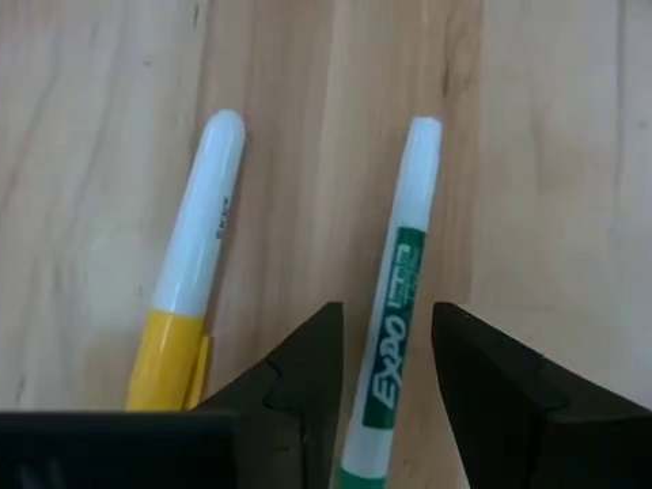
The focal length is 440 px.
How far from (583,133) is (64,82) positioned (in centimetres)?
14.3

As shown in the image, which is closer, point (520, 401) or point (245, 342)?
point (520, 401)

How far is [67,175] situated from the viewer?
0.114 m

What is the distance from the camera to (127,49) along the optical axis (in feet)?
0.389

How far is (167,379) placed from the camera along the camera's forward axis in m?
0.101

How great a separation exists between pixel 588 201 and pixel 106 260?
0.132 m

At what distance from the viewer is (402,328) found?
107 mm

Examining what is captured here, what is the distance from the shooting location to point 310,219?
0.117 meters

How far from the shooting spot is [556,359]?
0.383 ft

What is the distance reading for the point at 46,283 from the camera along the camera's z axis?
0.111 meters

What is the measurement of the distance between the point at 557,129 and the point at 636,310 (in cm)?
5.7

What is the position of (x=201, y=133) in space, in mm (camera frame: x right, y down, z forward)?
(-32, -29, 117)

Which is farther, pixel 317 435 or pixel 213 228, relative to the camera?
pixel 213 228

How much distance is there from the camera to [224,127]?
111mm

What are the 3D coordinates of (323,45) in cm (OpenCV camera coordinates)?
(0.0, -5.5, 12.2)

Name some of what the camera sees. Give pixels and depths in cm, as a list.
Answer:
- pale wooden table (567, 190): 12.2 cm

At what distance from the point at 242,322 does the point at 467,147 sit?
3.06 inches
